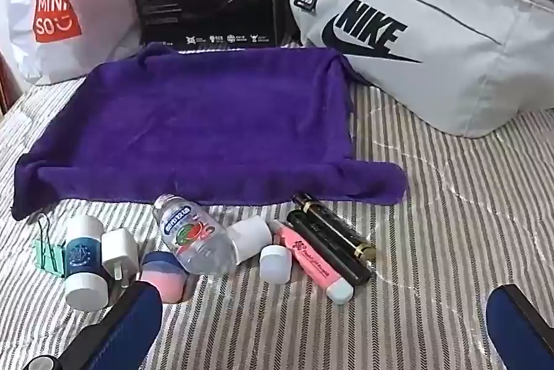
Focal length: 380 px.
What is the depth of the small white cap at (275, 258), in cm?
28.3
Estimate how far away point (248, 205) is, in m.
0.325
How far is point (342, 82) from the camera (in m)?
0.398
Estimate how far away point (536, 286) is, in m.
0.265
